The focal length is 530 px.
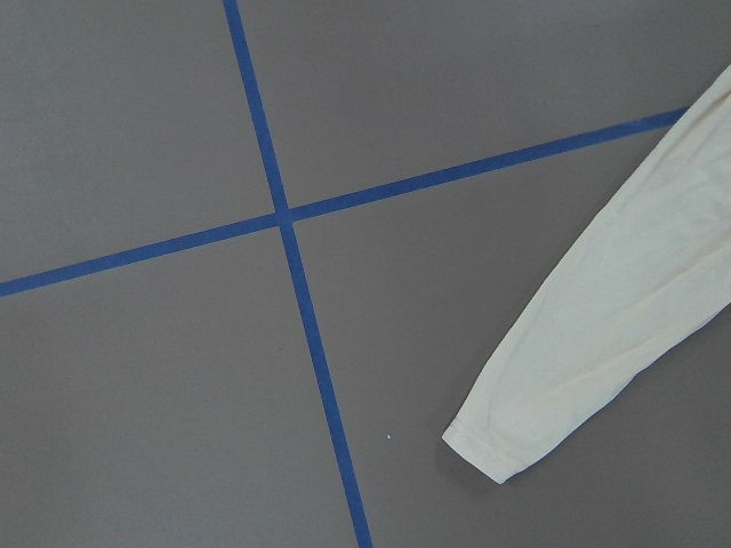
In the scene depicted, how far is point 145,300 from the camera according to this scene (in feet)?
1.270

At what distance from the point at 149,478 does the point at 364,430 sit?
15.9cm

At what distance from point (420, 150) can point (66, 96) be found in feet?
0.874

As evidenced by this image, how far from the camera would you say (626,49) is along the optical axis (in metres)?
0.389

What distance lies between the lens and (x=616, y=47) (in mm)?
389

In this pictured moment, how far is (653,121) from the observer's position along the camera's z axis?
38.6cm

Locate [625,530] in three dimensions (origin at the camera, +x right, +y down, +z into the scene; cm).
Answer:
(18.4, 18.0, 37.6)

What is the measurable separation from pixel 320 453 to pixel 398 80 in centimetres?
27.7

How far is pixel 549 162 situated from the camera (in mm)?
387

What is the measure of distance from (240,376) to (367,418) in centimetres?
9.6

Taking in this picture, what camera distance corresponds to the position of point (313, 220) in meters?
0.388

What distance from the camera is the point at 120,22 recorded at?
0.396m

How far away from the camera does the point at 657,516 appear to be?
37.5 centimetres

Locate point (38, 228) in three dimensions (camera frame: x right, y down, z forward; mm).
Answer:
(-242, -36, 391)

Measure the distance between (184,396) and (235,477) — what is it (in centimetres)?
6.9

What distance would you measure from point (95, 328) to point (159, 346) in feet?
0.161

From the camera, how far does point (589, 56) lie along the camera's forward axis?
0.389 metres

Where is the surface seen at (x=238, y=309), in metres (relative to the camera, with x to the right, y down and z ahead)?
(-0.093, 0.024, 0.386)
